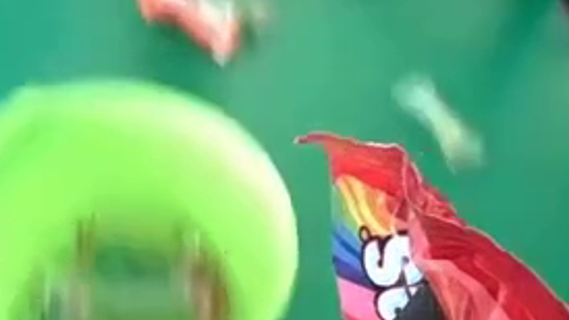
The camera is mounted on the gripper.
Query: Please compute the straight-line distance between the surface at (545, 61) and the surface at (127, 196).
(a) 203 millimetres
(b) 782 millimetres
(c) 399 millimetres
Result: (c) 399 millimetres
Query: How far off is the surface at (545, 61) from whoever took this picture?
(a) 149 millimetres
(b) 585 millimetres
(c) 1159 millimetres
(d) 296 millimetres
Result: (b) 585 millimetres
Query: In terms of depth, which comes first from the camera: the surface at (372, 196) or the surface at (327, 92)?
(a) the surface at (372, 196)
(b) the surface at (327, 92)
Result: (a) the surface at (372, 196)
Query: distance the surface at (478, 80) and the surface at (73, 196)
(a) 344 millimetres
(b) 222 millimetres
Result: (a) 344 millimetres
